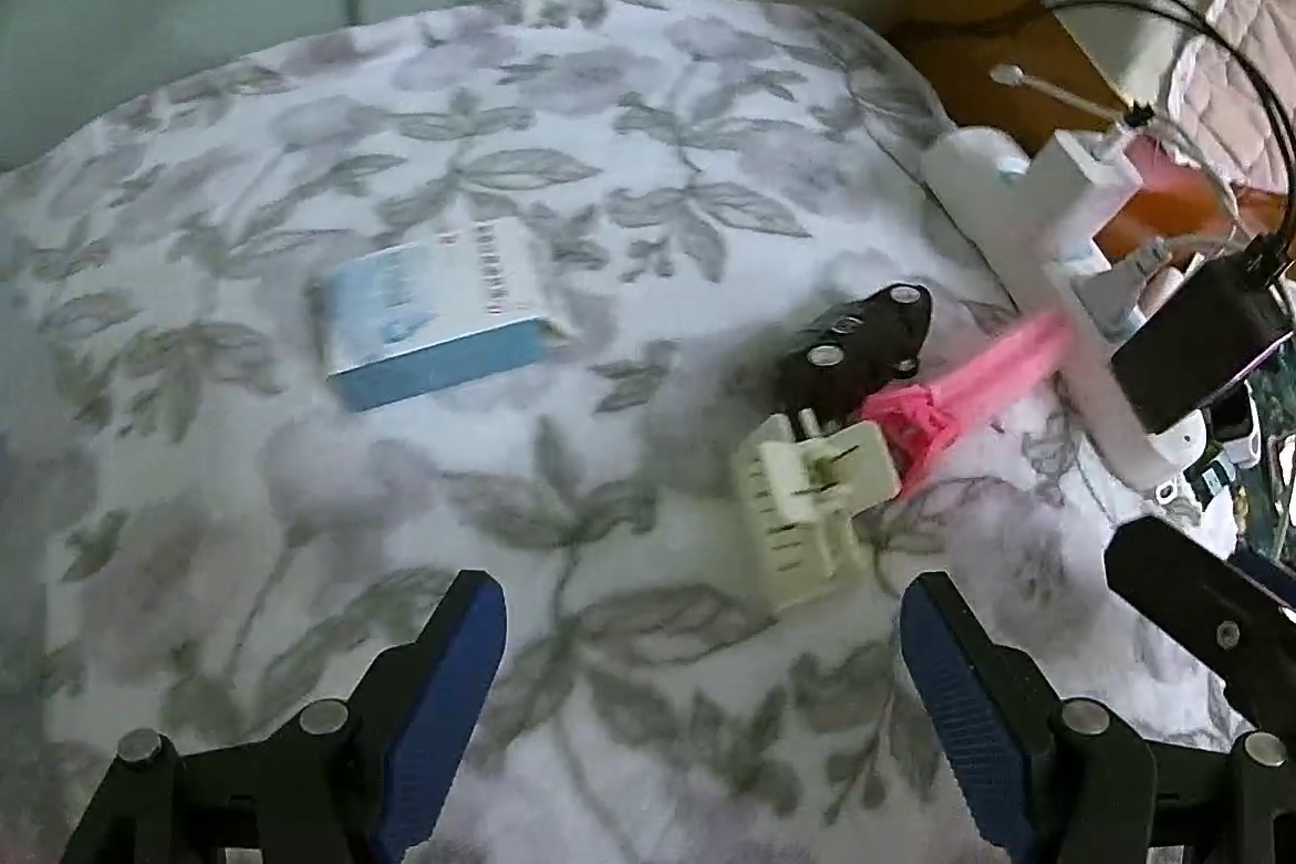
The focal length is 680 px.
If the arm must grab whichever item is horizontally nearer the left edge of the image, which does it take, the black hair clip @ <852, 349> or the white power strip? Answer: the black hair clip
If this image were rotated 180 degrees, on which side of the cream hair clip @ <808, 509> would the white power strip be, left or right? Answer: left
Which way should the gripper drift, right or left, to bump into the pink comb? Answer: right
